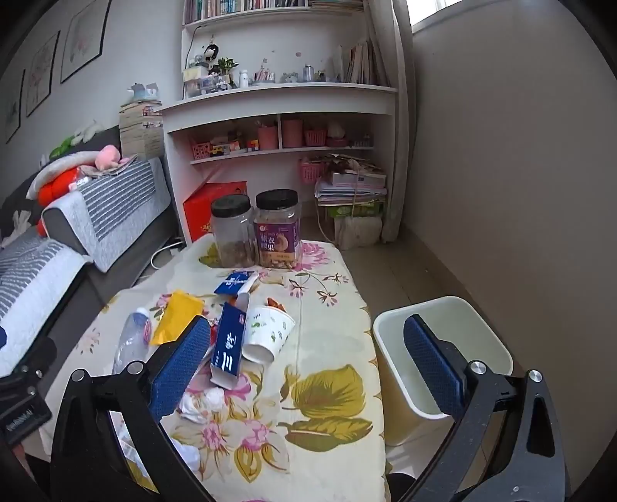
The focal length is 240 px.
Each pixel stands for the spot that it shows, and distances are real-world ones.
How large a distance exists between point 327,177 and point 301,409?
3.140 ft

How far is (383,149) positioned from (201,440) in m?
1.186

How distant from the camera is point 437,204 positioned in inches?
33.42

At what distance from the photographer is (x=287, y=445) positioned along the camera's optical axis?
0.715ft

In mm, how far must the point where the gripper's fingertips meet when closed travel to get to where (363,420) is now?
226

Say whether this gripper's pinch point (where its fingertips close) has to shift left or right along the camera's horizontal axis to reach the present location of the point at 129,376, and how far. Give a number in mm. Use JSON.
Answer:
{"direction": "left", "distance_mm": 64}

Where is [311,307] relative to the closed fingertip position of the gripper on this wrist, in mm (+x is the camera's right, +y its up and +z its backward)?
(2, -69, -309)

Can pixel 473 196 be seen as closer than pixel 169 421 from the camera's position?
No

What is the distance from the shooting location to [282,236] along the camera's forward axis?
509mm

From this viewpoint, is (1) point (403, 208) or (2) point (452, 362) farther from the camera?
(1) point (403, 208)

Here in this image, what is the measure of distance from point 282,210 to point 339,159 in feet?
2.148

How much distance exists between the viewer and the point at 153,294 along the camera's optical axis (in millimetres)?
474

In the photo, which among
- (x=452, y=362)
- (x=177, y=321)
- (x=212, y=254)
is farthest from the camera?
(x=212, y=254)

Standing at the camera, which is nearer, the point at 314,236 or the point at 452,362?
the point at 452,362

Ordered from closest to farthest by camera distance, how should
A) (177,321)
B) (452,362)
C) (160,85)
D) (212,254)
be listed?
(452,362), (177,321), (212,254), (160,85)

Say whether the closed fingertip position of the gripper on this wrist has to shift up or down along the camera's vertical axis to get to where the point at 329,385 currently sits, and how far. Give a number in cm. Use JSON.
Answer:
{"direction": "down", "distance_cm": 15.2}

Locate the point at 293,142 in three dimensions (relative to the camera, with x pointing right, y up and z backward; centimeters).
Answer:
(-8.1, 55.2, -111.8)

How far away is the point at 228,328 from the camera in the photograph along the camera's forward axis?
0.298 m

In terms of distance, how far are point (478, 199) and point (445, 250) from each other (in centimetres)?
27.4

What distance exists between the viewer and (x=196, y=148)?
42.06 inches

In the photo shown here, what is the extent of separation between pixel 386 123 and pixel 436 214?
18.09 inches

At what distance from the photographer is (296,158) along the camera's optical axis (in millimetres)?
1297

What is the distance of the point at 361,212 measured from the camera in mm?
1048

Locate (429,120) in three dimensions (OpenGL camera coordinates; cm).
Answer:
(49.8, 54.2, -78.5)

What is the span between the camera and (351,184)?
1.004 metres

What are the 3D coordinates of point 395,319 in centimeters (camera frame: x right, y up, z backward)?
(16.0, -12.6, -41.2)

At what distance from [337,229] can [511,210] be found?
2.510 feet
